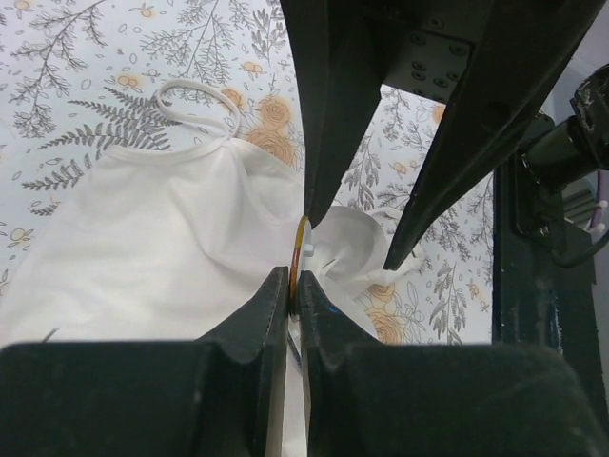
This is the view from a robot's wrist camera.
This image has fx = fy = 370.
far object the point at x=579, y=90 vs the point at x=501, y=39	The point at x=579, y=90.
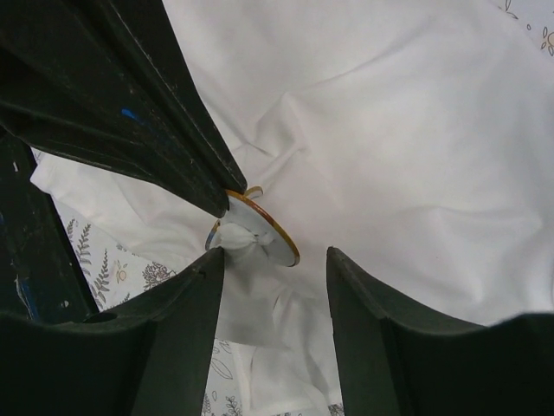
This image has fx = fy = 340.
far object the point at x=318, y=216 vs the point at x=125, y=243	The point at x=125, y=243.
